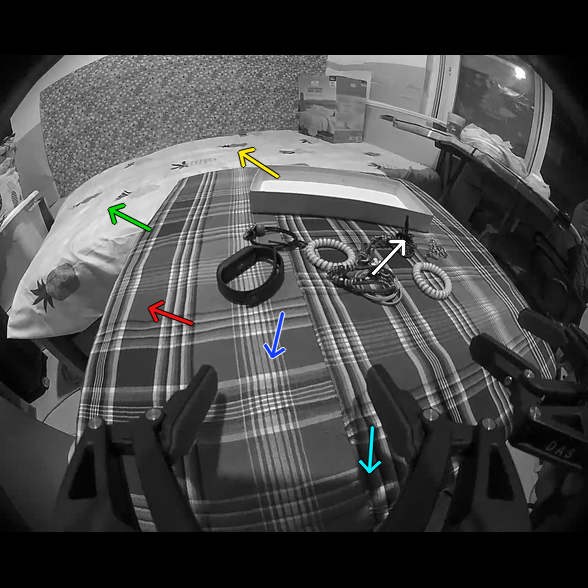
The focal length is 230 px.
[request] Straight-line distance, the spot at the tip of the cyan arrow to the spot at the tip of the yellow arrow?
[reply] That's roughly 1152 mm.
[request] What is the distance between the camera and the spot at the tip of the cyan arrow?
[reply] Somewhere near 105 mm.
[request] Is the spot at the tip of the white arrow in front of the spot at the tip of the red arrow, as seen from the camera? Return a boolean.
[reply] false
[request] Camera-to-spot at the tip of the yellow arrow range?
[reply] 857 mm, roughly.
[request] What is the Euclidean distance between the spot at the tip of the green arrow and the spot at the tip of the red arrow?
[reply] Straight line: 587 mm.
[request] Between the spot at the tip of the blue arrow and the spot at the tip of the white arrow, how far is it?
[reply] I'd say 219 mm.
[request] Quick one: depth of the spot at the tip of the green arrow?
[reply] It's 467 mm away.
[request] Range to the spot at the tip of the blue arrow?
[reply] 158 mm, roughly.
